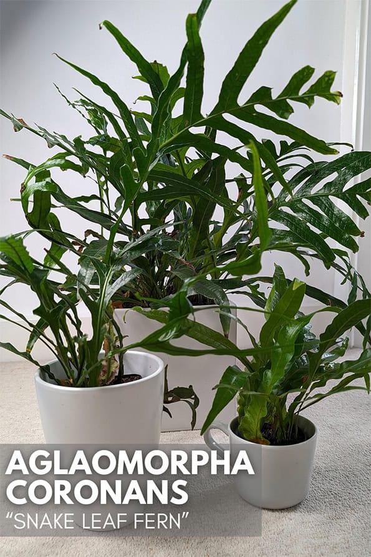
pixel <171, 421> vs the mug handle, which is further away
Pixel <171, 421> lies farther out.
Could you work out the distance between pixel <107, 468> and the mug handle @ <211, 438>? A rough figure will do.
~168 millimetres
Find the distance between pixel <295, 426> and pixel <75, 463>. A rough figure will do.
About 242 millimetres, straight-line.
